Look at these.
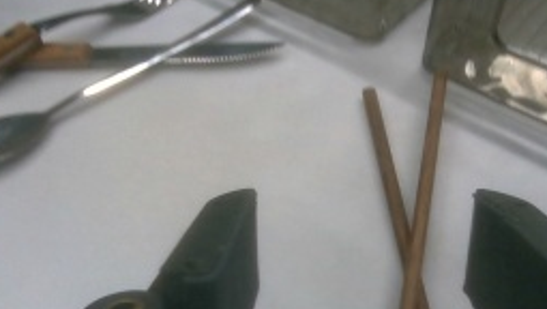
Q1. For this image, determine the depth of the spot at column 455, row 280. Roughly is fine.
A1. The distance from the camera to the spot at column 455, row 280 is 167 millimeters.

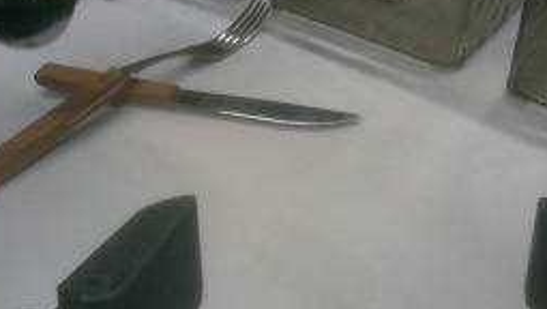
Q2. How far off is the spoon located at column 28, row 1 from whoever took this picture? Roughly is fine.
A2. In this image, the depth of the spoon located at column 28, row 1 is roughly 211 millimeters.

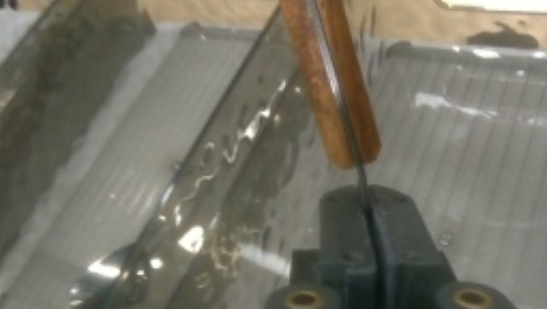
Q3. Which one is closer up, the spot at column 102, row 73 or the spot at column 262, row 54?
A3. Measured from the camera, the closer of the spot at column 102, row 73 and the spot at column 262, row 54 is the spot at column 262, row 54.

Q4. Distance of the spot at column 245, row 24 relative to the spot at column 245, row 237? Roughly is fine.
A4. Measured in 3D, the distance from the spot at column 245, row 237 to the spot at column 245, row 24 is 215 millimeters.

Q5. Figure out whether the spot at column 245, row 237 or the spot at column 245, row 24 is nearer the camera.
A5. Of the spot at column 245, row 24 and the spot at column 245, row 237, the shallower in depth is the spot at column 245, row 237.

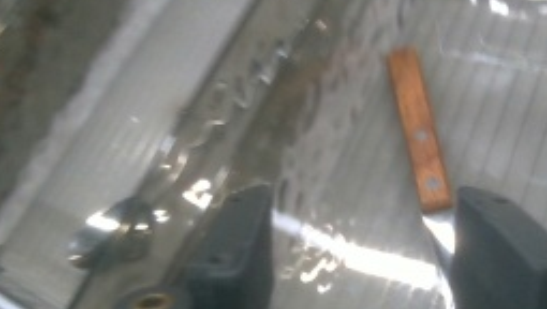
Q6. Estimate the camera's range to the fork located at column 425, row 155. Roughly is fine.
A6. Judging by eye, the fork located at column 425, row 155 is 196 millimeters from the camera.

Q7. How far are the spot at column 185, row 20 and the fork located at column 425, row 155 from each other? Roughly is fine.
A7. Measured in 3D, the distance from the spot at column 185, row 20 to the fork located at column 425, row 155 is 211 millimeters.

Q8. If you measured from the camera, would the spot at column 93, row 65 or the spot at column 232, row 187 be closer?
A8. In this photo, of the spot at column 93, row 65 and the spot at column 232, row 187, the one closer to the camera is the spot at column 232, row 187.

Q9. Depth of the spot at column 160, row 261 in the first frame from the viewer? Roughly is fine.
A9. Judging by eye, the spot at column 160, row 261 in the first frame is 185 millimeters from the camera.

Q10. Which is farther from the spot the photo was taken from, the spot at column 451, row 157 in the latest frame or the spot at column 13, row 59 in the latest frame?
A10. Out of the spot at column 451, row 157 in the latest frame and the spot at column 13, row 59 in the latest frame, the one further from the camera is the spot at column 13, row 59 in the latest frame.

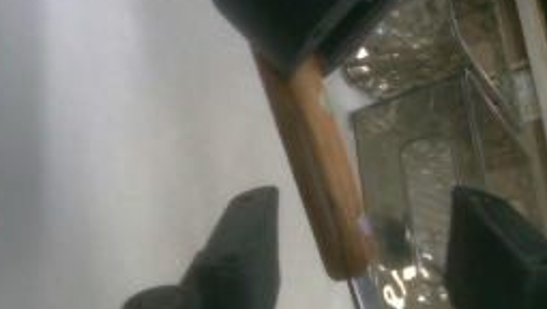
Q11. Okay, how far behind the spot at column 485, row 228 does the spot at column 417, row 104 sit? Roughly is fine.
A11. With the spot at column 485, row 228 set to zero depth, the spot at column 417, row 104 sits at 191 millimeters.

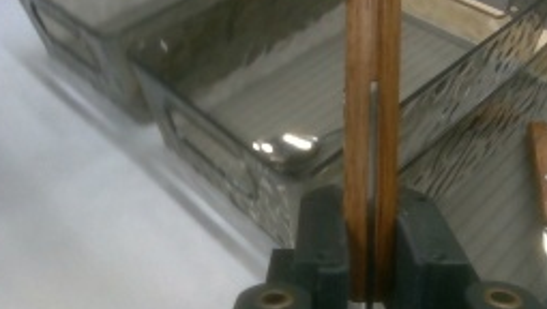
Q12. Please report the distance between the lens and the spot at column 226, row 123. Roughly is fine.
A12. From the viewpoint of this photo, the spot at column 226, row 123 is 352 millimeters away.

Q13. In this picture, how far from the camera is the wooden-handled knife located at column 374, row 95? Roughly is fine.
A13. The picture puts the wooden-handled knife located at column 374, row 95 at a depth of 79 millimeters.

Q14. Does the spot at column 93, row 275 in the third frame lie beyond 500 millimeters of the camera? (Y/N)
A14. N

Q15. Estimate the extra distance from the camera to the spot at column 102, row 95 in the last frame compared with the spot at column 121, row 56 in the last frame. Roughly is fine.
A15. The spot at column 102, row 95 in the last frame sits deeper in the scene than the spot at column 121, row 56 in the last frame, by 69 millimeters.

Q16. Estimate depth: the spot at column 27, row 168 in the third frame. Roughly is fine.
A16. In camera coordinates, the spot at column 27, row 168 in the third frame has a depth of 328 millimeters.

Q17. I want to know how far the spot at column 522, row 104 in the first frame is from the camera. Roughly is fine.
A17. The spot at column 522, row 104 in the first frame has a depth from the camera of 213 millimeters.

